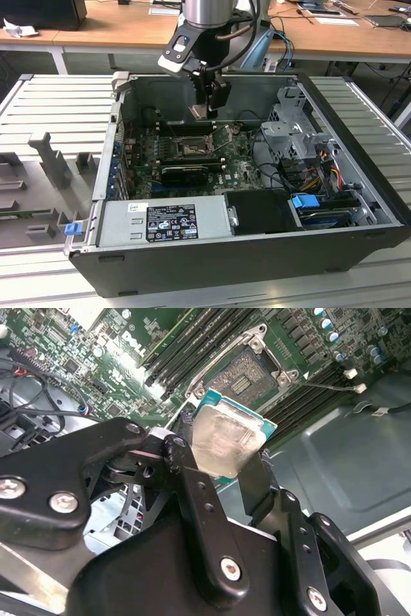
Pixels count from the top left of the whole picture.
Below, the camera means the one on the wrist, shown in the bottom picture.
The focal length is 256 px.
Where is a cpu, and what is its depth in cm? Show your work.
Pixel: (224, 439)
Edge pixels: (192, 421), (252, 455)
Span in the image = √((252 − 192)² + (455 − 421)²) = 69 px
Real span ≈ 4.1 cm
Depth = focal length × real span / span in the image = 256 × 4.1 / 69 = 15.2 cm
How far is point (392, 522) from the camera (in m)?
0.164
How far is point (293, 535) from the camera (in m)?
0.089
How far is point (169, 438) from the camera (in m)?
0.115
